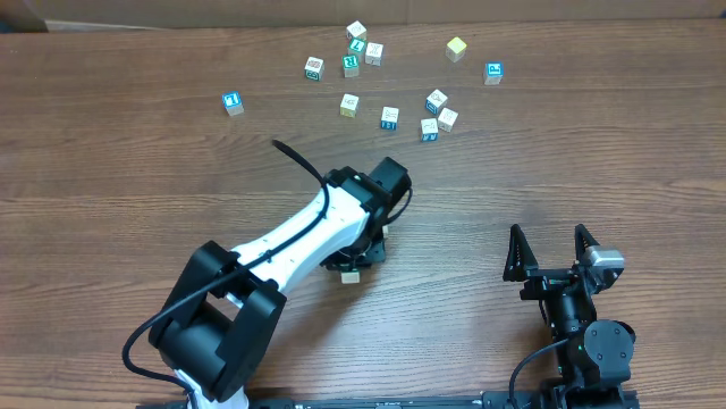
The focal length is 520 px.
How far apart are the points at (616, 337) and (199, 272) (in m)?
0.465
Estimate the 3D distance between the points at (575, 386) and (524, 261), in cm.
16.4
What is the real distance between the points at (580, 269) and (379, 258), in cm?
29.6
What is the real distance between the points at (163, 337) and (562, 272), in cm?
49.7
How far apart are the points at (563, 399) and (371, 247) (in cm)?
32.8
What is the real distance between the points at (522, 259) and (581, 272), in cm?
12.9
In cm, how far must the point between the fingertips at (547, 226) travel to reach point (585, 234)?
5.4
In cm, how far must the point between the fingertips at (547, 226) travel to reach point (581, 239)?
5.5
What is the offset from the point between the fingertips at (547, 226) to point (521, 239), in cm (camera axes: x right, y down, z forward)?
-4.8, 1.6, -3.4
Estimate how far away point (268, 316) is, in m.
0.438
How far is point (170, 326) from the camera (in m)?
0.470
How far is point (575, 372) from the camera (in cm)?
65.1
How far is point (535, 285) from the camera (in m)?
0.688
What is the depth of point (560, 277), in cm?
68.4
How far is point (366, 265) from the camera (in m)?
0.795
